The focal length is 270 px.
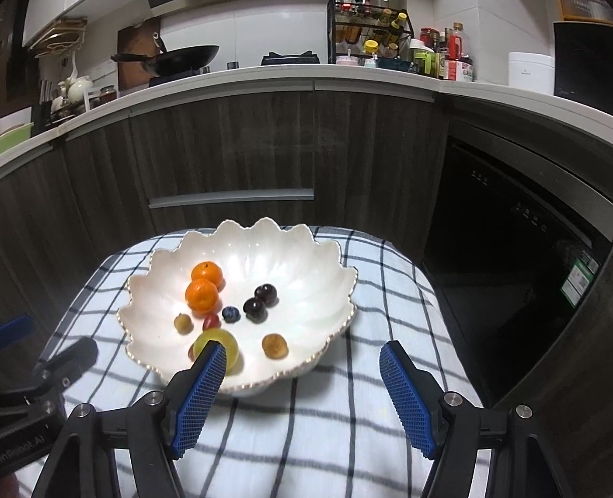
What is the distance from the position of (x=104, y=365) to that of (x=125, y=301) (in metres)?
0.12

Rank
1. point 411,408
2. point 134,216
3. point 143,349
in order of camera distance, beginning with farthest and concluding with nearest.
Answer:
point 134,216, point 143,349, point 411,408

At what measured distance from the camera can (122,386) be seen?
0.23 meters

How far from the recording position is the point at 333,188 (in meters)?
0.83

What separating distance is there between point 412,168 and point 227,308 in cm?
71.1

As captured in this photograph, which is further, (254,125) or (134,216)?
(134,216)

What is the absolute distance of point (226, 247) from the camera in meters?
0.41

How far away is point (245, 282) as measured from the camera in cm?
38.6

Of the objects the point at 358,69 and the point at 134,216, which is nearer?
the point at 358,69

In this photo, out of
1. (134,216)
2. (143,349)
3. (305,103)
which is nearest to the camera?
(143,349)

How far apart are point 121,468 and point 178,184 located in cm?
82.0

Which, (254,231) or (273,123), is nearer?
(254,231)

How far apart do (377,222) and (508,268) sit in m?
0.50

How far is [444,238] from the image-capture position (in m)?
0.76

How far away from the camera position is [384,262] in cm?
41.8

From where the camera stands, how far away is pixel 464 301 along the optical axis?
636 millimetres

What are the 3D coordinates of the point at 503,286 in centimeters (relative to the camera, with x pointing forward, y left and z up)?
(46.6, -42.7, -7.2)

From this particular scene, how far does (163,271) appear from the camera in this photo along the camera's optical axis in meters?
0.34

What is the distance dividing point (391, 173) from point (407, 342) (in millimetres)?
630

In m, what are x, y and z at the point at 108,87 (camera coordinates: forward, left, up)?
(0.931, 1.018, 0.879)

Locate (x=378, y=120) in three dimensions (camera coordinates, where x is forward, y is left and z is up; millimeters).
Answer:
(701, -209, 377)

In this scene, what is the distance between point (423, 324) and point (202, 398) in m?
0.30

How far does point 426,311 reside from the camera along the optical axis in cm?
32.4
